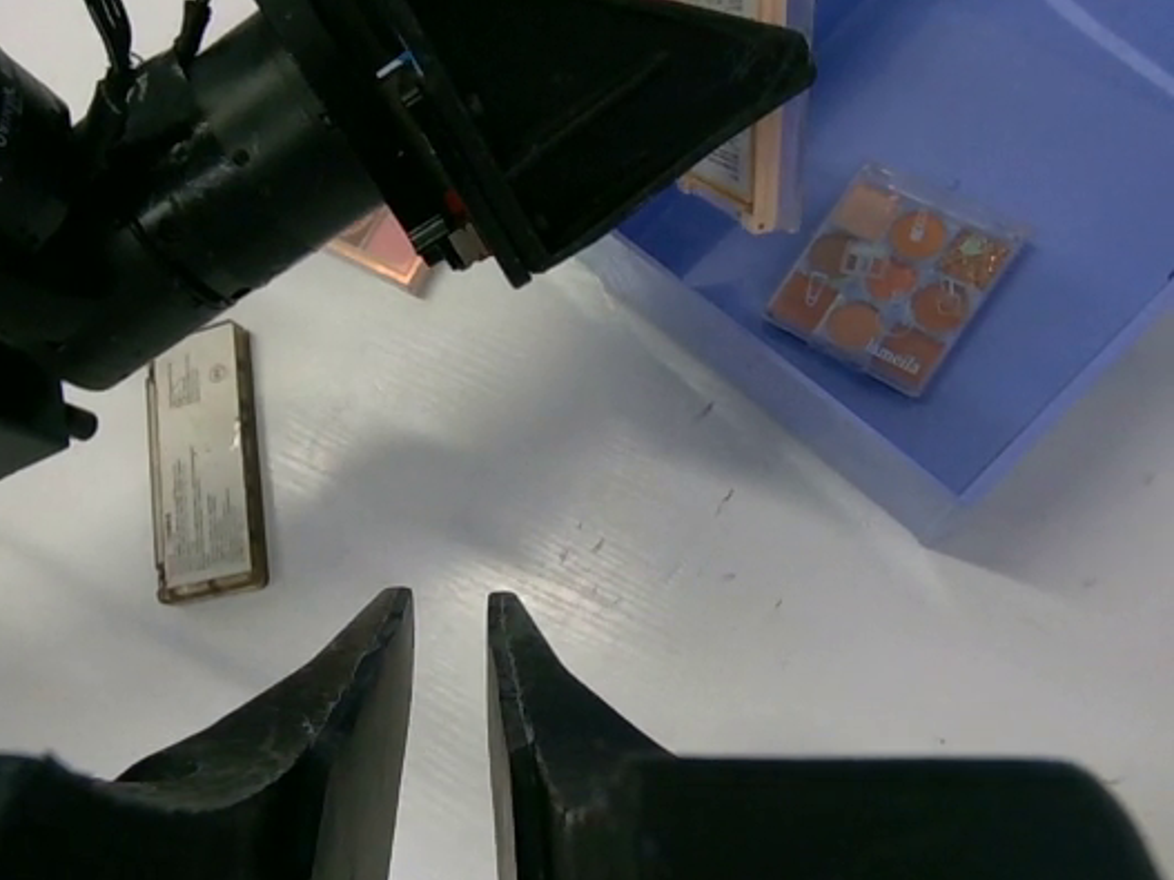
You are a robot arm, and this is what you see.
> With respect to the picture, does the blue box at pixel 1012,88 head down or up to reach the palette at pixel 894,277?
Down
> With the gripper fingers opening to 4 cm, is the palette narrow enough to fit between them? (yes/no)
No
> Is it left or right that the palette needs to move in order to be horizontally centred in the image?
Left
